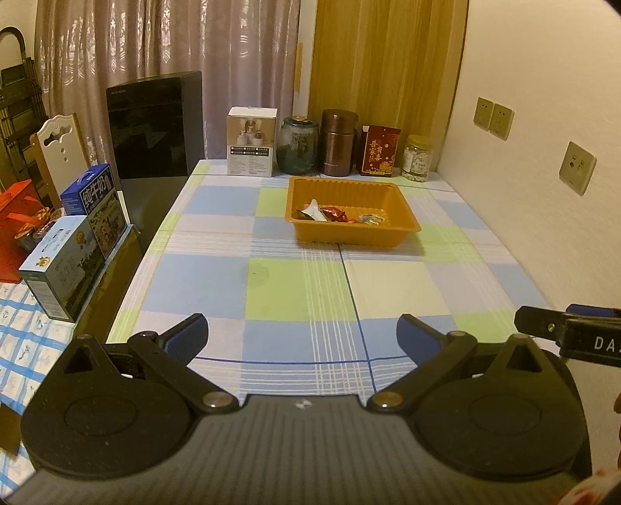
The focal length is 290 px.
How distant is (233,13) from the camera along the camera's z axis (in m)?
1.201

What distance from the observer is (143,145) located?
0.904 metres

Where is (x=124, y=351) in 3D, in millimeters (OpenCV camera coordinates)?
(-60, 35, 80)

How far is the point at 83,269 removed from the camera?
708 millimetres

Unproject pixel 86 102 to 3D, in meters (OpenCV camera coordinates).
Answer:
(-1.440, -0.953, 1.344)

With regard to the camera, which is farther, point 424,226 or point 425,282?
point 424,226

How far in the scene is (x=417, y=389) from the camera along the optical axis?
0.203ft

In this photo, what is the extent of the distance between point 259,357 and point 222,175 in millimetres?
597

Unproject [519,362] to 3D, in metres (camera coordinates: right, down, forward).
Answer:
(0.072, 0.038, 0.071)

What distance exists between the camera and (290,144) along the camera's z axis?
0.801 meters

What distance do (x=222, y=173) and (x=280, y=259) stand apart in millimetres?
415

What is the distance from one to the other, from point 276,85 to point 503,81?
1.237 metres

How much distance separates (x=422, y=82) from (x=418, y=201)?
416mm

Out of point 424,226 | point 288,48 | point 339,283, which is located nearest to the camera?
point 339,283

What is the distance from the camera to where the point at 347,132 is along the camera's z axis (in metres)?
0.798

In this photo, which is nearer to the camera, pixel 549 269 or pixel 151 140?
pixel 549 269

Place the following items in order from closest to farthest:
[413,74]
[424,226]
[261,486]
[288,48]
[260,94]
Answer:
[261,486] < [424,226] < [413,74] < [288,48] < [260,94]

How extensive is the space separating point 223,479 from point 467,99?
1.043m

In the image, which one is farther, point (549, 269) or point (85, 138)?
point (85, 138)

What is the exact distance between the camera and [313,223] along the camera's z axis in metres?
0.540

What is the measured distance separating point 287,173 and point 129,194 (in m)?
0.680

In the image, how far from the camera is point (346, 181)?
0.702 meters

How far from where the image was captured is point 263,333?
1.346 feet
